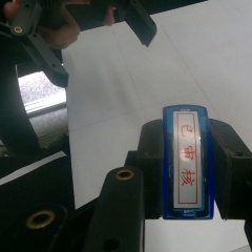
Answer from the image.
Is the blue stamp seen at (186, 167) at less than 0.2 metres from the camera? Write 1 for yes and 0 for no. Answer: 1
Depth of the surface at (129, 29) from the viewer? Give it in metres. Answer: Roughly 0.462 metres
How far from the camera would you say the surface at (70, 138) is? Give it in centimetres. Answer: Roughly 32.8 centimetres
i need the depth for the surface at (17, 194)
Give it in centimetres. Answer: Roughly 30.8 centimetres
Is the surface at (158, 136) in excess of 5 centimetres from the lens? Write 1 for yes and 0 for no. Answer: 1
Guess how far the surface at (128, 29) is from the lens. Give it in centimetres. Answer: Roughly 46.5 centimetres
